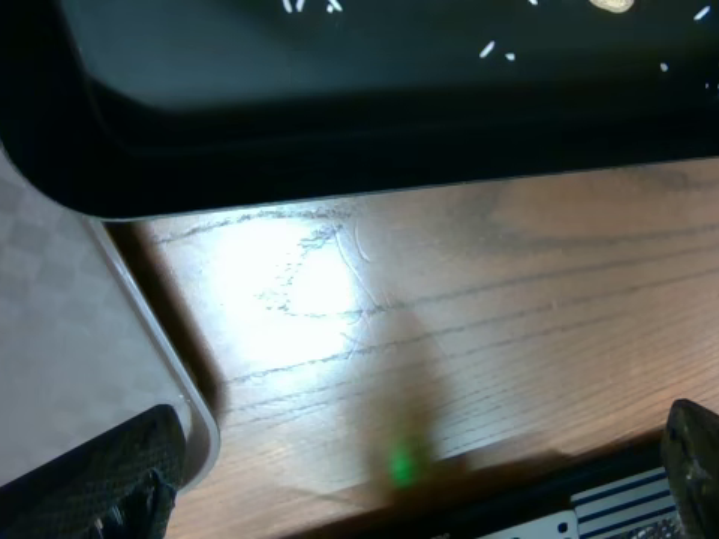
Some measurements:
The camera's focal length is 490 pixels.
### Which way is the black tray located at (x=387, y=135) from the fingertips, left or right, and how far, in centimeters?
Estimate: 1.1cm to the left.

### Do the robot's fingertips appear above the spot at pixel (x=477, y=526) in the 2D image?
Yes.

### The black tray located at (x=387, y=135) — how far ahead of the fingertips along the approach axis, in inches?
Something like 4.7in.

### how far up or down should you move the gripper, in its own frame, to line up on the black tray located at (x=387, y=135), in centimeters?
Move the gripper 4.0cm up.

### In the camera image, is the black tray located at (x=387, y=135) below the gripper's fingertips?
No.

